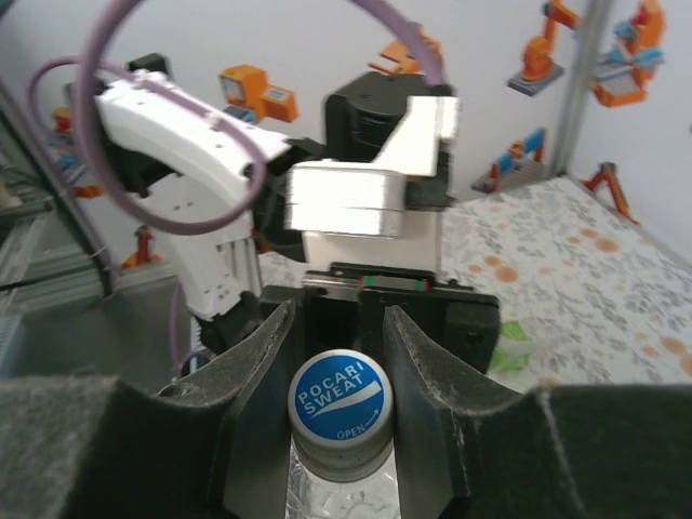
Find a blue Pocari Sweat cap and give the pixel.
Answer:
(341, 406)

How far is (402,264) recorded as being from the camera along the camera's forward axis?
192 mm

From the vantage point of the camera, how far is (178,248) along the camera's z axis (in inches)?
19.87

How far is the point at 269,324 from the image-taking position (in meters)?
0.119

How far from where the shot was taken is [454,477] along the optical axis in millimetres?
62

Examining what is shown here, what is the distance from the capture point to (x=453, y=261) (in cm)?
79.9

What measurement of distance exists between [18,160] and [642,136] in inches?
42.67

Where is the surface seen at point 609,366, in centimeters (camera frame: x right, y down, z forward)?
(37.5, 15.5, 60.5)

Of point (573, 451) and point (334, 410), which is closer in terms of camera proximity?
point (573, 451)

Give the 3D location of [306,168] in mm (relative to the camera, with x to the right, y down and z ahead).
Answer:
(-15, -32, 152)

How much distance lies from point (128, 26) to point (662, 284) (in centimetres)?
94.5

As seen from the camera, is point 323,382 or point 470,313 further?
point 470,313

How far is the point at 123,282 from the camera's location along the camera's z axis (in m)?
0.858

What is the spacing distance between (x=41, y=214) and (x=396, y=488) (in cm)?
109.4

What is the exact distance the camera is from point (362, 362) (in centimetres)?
11.9

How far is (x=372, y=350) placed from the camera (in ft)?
0.691

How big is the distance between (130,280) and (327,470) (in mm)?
861

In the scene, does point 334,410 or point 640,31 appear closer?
point 334,410
